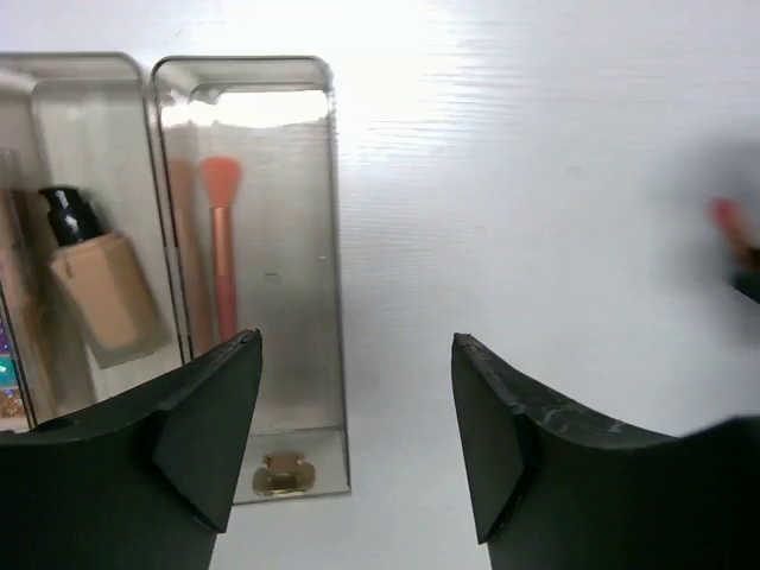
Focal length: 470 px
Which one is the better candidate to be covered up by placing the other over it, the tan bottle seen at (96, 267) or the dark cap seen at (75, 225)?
the dark cap
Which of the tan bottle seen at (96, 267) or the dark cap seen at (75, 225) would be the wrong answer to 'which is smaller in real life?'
the tan bottle
